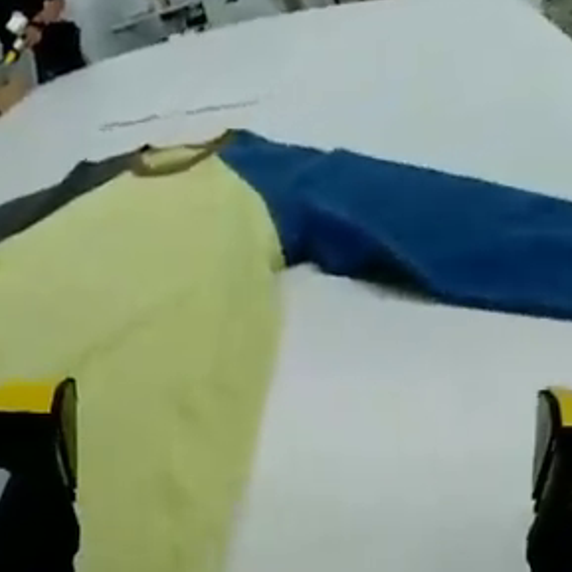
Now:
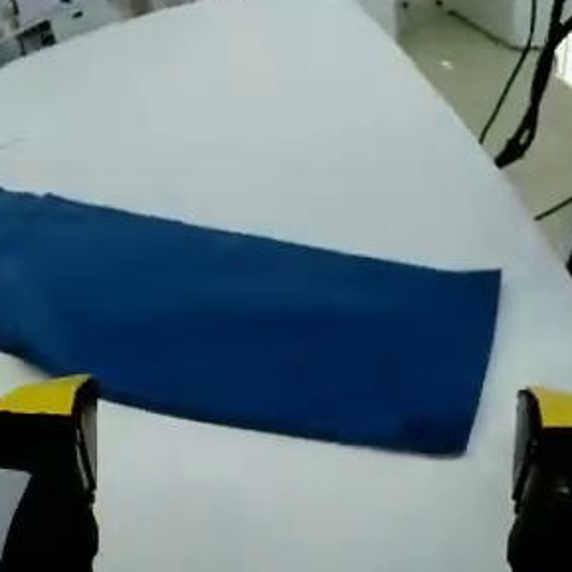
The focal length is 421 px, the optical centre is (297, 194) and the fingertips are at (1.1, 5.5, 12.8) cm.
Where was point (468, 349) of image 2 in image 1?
out of view
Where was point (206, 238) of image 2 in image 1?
[514, 195]
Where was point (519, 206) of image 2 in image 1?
out of view
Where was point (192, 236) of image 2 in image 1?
[505, 192]
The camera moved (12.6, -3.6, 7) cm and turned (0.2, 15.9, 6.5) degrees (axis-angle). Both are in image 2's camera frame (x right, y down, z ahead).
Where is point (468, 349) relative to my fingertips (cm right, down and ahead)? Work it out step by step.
In image 1: out of view, so can't triangulate
Depth by eye ≈ 14.9 cm
Right of the camera ≈ 6.7 cm
Down from the camera ≈ 6.2 cm
Offset = (right, down, depth) - fingertips = (6.7, 6.2, 14.9) - (1.1, 5.5, 12.8) = (5.6, 0.7, 2.1) cm
Is that point where the fingertips would close? no
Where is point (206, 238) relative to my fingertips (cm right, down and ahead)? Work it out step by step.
In image 1: (514, 195)
Lens distortion: too large to triangulate
Depth by eye ≈ 22.4 cm
Right of the camera = (x - centre x) * depth / focal length = (206 - 297) * 22.4 / 421 = -4.8 cm
Down from the camera = (y - centre y) * depth / focal length = (238 - 194) * 22.4 / 421 = 2.3 cm
Offset = (right, down, depth) - fingertips = (-4.8, 2.3, 22.4) - (1.1, 5.5, 12.8) = (-5.9, -3.2, 9.6) cm
Is that point where the fingertips would close? no
